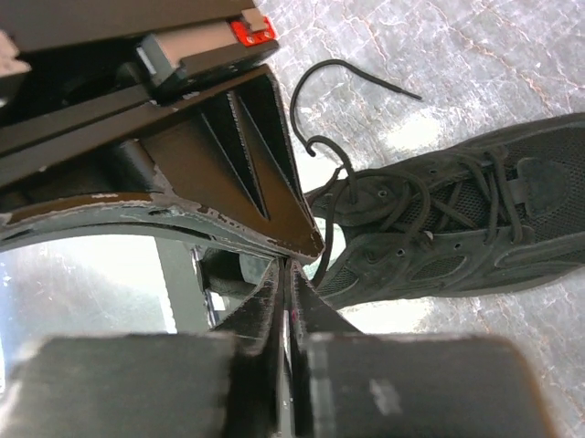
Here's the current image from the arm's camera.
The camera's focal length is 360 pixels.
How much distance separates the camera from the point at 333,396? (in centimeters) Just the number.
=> 3.1
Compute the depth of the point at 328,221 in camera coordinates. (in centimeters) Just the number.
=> 19.4
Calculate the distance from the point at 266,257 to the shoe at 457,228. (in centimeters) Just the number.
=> 10.3
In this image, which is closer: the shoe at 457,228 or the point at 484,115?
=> shoe at 457,228
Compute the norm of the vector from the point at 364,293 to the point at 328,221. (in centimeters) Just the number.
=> 5.0
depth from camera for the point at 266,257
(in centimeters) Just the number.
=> 14.9
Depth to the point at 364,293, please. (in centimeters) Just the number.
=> 20.9
